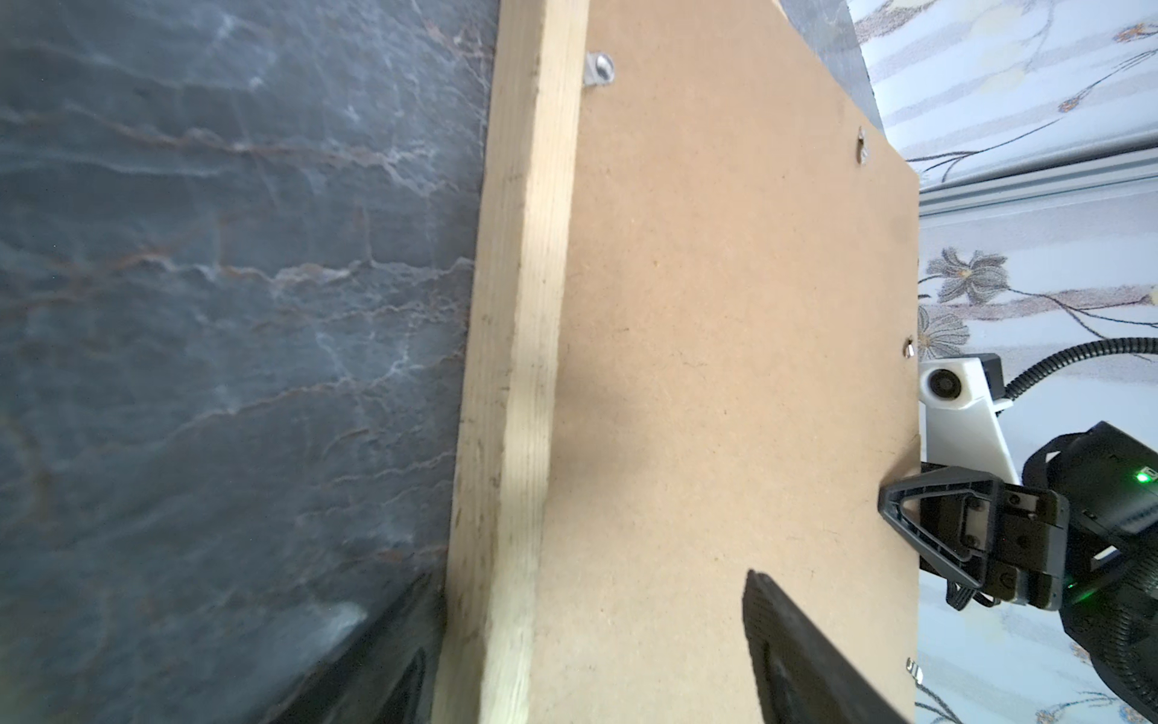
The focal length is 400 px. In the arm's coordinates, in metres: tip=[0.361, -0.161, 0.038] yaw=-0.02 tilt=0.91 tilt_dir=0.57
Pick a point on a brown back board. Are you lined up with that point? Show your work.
Brown back board: at (737, 388)
Going straight down, the gripper lands at: (533, 562)
Error right in the picture ≈ 0.094 m
Error up in the picture ≈ 0.039 m
Picture right, in the arm's axes = (cos(yaw), sin(yaw)) = (cos(-0.02), sin(-0.02)) = (1.000, -0.020)
Picture up, in the arm's axes = (-sin(yaw), cos(yaw)) = (0.020, 1.000)
Move = error right * picture right + error up * picture up = 0.094 * (1.000, -0.020) + 0.039 * (0.020, 1.000) = (0.095, 0.037) m
New position = tip + move = (0.361, -0.161) + (0.095, 0.037) = (0.456, -0.124) m
Distance to move = sqrt(0.095^2 + 0.037^2) = 0.102 m
Lined up (within 0.02 m)? 0.102 >= 0.02, so no
